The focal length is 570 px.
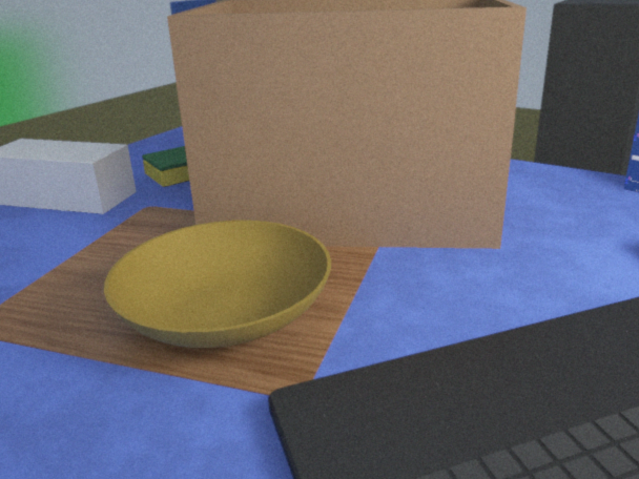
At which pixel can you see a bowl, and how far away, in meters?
(218, 283), 0.506 meters

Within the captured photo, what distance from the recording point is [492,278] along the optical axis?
0.504 meters

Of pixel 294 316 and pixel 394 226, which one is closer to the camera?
pixel 294 316

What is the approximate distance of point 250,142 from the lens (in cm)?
52.9

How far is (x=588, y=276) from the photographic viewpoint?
502mm

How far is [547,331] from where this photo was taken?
1.357 feet

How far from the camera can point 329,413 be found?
35.0 cm

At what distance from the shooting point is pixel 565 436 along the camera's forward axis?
0.325m

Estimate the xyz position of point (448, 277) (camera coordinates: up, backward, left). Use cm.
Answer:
(-3.4, -50.9, -11.5)

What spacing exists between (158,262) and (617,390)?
364 millimetres

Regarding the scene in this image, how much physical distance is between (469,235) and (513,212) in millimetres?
108

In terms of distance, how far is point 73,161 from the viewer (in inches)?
25.32

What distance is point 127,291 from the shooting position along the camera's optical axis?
459mm

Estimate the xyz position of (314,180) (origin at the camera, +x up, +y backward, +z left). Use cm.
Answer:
(5.6, -54.0, 0.4)

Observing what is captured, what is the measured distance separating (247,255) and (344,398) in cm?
20.2

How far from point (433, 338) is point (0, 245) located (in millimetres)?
456

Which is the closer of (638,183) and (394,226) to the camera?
(394,226)
